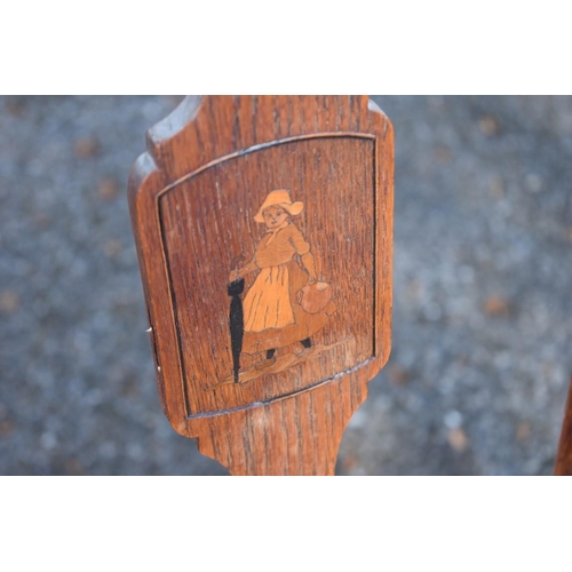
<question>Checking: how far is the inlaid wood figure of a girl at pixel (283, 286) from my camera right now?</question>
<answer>47.4 centimeters from the camera.</answer>
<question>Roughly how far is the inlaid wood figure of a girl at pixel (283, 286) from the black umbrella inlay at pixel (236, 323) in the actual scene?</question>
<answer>approx 2.6 centimeters</answer>
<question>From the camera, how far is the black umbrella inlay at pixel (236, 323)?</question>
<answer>Depth: 47.4 centimeters.</answer>
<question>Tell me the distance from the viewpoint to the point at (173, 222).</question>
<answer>Approximately 43.5 centimeters.</answer>
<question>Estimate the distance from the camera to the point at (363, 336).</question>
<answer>50.7 centimeters.</answer>
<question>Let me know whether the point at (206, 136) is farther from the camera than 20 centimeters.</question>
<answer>Yep.</answer>
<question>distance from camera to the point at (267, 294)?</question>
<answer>I'd estimate 47.3 centimeters.</answer>
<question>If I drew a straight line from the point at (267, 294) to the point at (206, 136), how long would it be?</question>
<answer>approx 8.3 centimeters</answer>
